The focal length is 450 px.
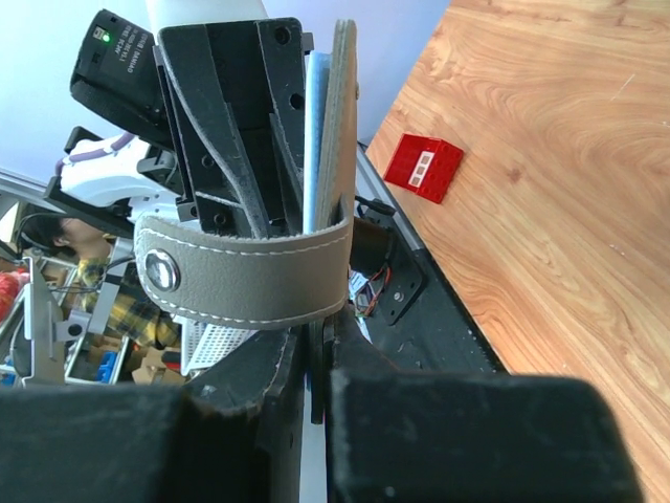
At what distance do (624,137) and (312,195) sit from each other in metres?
0.30

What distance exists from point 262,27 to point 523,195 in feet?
0.90

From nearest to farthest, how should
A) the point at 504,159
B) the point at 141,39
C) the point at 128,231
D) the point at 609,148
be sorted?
1. the point at 141,39
2. the point at 609,148
3. the point at 504,159
4. the point at 128,231

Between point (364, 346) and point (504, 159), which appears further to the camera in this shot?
point (504, 159)

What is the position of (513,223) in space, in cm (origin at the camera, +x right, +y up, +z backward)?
(15.5, 2.4, -38.8)

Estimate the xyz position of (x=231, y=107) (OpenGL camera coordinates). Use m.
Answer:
(-0.046, 0.065, -0.201)

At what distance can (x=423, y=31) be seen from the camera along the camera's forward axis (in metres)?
0.70

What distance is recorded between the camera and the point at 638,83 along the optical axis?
321 millimetres

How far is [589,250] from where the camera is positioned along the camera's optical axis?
313 millimetres

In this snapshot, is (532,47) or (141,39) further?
(532,47)

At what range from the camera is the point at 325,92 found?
106mm

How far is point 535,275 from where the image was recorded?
0.35 m

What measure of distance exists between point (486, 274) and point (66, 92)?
0.66 metres

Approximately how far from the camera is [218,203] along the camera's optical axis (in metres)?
0.23

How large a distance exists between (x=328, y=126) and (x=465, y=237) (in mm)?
360

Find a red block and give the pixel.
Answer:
[426, 166]

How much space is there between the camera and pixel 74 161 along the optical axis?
1.567 ft

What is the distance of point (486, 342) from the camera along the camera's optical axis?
376 millimetres
